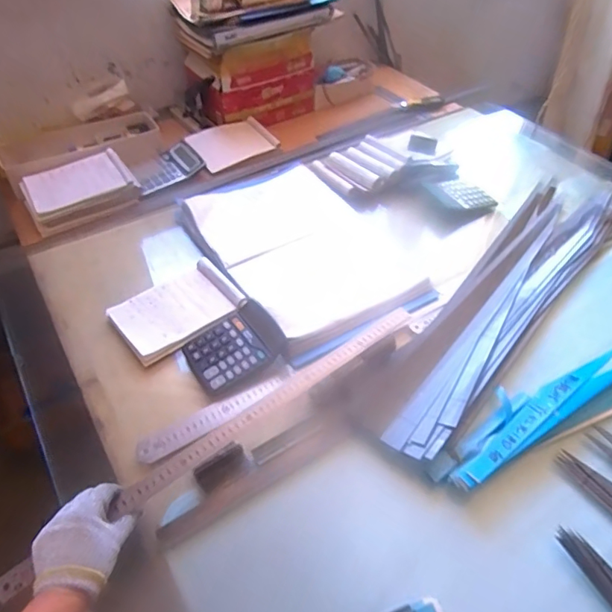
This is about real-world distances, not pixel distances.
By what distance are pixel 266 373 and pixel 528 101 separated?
2092 mm

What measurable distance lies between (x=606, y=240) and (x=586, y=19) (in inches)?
60.79

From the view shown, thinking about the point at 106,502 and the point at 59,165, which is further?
the point at 59,165

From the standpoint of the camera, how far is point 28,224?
1.116 metres

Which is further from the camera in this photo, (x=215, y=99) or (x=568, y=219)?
(x=215, y=99)

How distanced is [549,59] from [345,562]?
2304 millimetres

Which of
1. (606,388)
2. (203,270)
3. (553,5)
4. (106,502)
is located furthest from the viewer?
(553,5)

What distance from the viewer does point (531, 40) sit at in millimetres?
2100

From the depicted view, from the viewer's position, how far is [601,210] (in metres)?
1.083

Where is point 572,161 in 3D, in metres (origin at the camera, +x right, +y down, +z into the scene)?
(0.693, -0.375, 1.261)

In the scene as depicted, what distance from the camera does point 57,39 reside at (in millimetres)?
1224

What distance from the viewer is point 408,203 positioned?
3.625 feet

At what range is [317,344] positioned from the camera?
78.9 centimetres

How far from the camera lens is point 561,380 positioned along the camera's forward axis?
0.733 metres

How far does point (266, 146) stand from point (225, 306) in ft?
1.936

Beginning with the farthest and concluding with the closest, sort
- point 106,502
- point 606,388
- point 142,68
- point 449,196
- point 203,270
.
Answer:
point 142,68 → point 449,196 → point 203,270 → point 606,388 → point 106,502

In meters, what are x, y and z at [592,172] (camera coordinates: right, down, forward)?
(0.717, -0.333, 1.212)

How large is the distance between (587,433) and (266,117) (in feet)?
3.642

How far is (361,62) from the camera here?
1600 millimetres

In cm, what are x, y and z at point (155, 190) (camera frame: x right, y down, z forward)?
(-34.5, -26.4, 113.3)

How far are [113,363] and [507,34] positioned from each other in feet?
7.054

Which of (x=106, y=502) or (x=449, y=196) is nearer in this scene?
(x=106, y=502)

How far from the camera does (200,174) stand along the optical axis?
1.174 m
